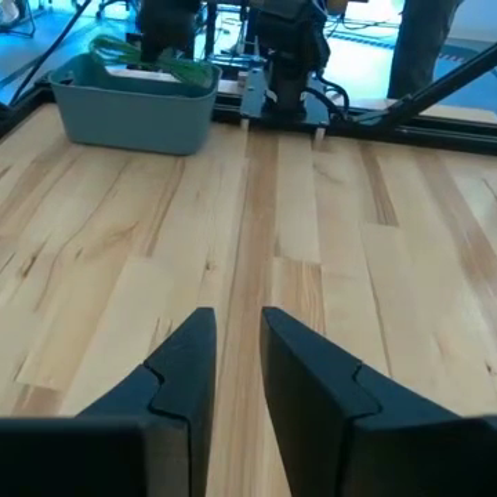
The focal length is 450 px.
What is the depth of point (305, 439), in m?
0.075
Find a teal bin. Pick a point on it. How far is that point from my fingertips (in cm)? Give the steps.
Where the fingertips would meet: at (240, 331), depth ≈ 11.0 cm
Teal bin: at (123, 112), depth ≈ 55.6 cm
Ahead = object depth − fingertip depth = 55.6 − 11.0 = 44.6 cm
Right of the fingertips ≈ -10.4 cm
Down from the fingertips ≈ -19.4 cm
Distance = √(ahead² + right² + down²) = √(44.6² + (-10.4)² + (-19.4)²) = 49.7 cm
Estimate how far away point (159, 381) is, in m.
0.068
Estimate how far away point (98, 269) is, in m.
0.405
